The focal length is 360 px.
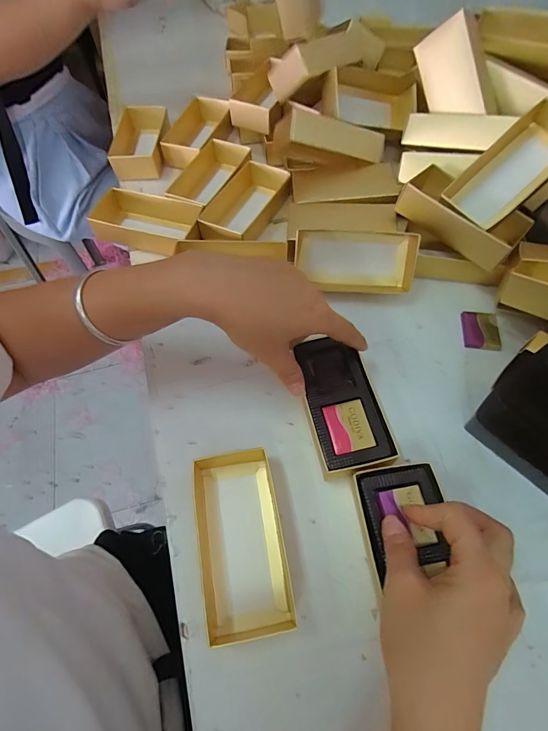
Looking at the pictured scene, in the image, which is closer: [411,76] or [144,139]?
[411,76]

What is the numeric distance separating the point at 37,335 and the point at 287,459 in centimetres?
21.3

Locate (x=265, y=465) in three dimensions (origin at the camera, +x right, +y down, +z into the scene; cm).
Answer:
(-0.7, 8.1, 29.4)

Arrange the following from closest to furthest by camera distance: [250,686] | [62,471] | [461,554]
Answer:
[461,554]
[250,686]
[62,471]

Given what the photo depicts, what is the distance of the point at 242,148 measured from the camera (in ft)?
1.48

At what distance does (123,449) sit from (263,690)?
0.91 m

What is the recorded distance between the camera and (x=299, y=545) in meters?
0.27

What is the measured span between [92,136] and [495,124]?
2.672 ft

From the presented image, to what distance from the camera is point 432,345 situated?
347 mm

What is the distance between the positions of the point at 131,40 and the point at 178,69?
149mm

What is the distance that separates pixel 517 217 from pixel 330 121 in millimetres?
211

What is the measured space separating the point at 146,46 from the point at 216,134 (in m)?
0.44

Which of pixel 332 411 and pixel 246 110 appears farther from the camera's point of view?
pixel 246 110

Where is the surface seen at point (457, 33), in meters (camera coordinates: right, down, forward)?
(0.183, -0.332, 0.364)

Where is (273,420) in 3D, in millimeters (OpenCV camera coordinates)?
(-1, 47, 316)

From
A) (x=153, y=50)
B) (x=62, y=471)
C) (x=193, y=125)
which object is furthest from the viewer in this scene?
(x=62, y=471)

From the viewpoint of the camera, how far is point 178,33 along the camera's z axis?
0.68 meters

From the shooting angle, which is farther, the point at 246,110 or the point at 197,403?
the point at 246,110

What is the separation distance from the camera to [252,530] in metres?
0.28

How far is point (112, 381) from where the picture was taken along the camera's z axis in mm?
1140

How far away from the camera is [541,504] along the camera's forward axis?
0.28m

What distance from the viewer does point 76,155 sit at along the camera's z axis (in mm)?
768

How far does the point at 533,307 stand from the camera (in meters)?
0.30
